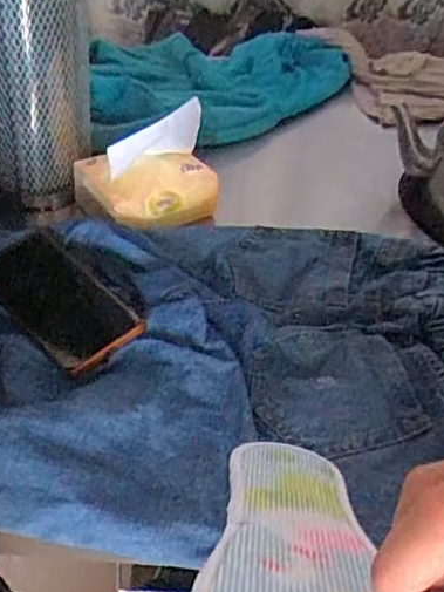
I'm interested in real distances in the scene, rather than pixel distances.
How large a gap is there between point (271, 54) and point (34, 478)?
744 mm

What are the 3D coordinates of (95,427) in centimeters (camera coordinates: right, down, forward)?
(-9.1, 9.5, 49.2)

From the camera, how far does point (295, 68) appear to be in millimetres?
988

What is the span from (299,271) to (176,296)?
0.126 metres

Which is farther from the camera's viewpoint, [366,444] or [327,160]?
[327,160]

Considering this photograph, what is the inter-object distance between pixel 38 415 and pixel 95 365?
0.231 ft

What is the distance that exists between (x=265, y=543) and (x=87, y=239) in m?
0.385

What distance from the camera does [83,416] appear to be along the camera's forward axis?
0.497 meters

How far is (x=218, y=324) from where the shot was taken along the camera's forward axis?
562 mm

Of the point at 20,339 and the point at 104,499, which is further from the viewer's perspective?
the point at 20,339

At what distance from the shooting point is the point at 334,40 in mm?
1061

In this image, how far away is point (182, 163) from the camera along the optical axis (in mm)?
685

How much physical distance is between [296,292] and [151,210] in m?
0.169

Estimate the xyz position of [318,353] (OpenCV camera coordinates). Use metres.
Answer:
(0.073, 0.044, 0.537)

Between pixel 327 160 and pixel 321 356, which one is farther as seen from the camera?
pixel 327 160

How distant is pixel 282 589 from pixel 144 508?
210 millimetres

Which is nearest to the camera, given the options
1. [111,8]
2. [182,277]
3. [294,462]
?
[294,462]

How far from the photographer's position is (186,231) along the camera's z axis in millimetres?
666

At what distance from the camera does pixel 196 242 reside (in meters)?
0.657

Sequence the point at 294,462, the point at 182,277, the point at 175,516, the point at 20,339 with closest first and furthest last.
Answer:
the point at 294,462, the point at 175,516, the point at 20,339, the point at 182,277

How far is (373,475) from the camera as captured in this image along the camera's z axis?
481 millimetres

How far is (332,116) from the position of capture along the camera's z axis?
3.093 feet

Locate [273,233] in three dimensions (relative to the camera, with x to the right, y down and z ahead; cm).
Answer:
(5.0, -6.1, 68.4)
